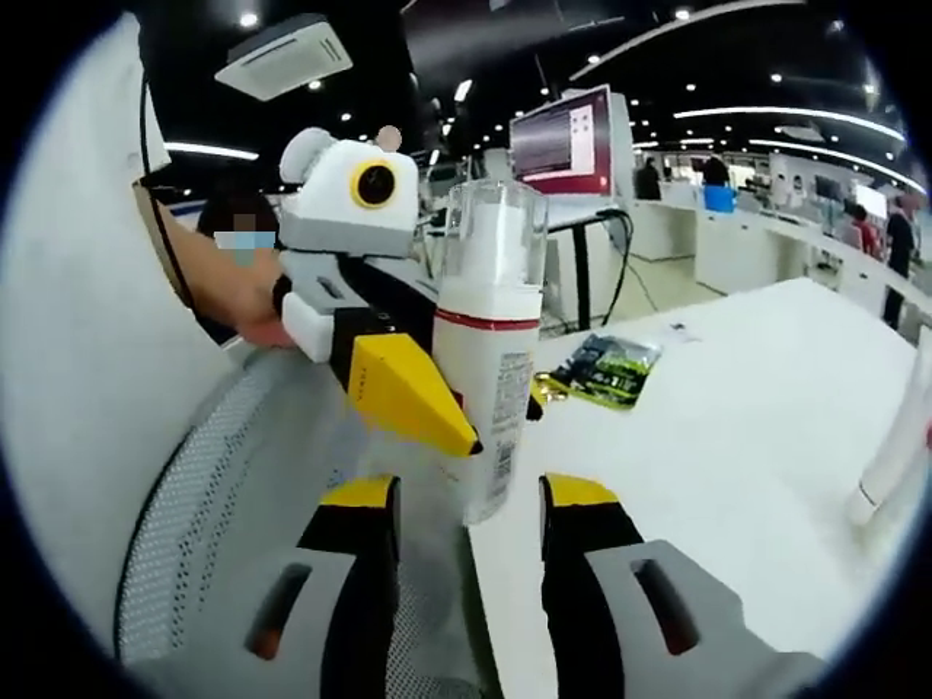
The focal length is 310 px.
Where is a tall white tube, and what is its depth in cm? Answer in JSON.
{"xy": [487, 324], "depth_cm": 8.3}
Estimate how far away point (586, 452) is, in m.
0.260
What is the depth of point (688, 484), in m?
0.194
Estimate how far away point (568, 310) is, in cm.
200.8
